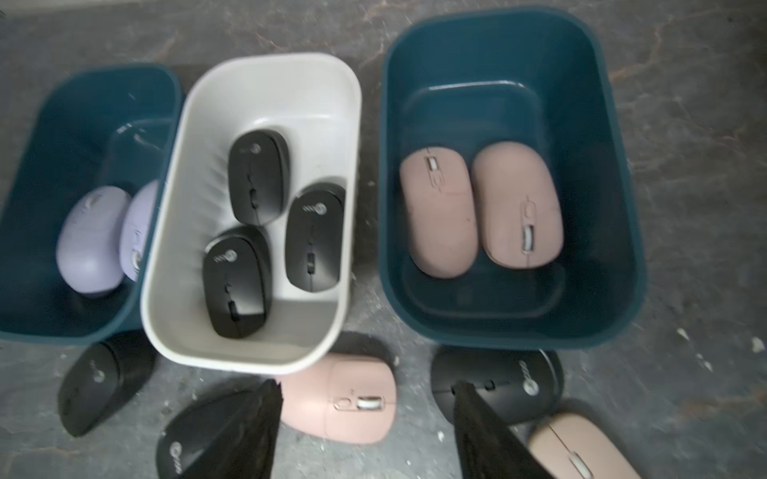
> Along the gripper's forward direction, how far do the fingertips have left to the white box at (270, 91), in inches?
9.3
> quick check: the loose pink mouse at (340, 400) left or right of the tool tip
left
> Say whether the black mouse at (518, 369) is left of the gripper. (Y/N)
N
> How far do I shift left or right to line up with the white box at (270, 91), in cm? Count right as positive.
-10.1
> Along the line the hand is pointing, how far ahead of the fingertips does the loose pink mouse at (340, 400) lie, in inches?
2.6
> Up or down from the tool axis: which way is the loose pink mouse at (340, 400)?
down
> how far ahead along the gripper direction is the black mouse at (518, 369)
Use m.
0.072
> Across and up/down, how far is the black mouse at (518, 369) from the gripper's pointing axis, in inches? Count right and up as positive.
[4.2, -3.0]
